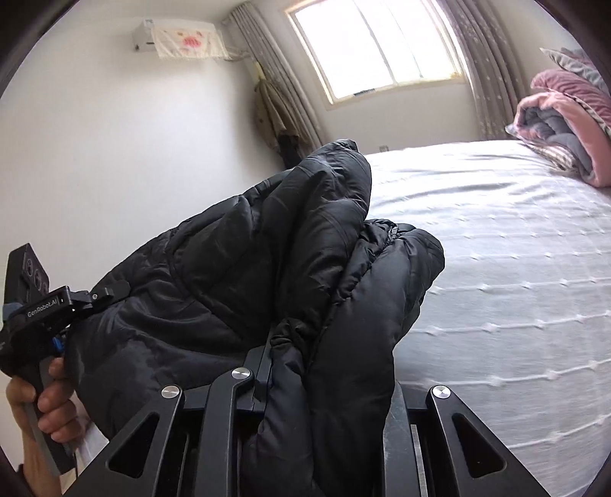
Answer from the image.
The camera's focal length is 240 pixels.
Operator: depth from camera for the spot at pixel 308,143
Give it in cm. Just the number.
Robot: 210.3
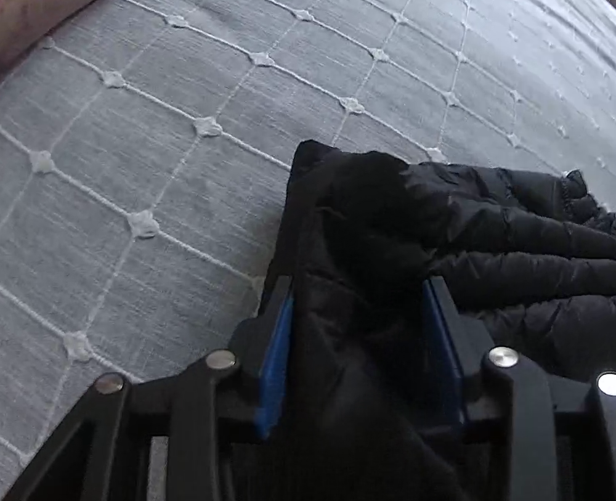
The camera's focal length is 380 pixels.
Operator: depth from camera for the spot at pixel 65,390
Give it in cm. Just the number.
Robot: 13.6
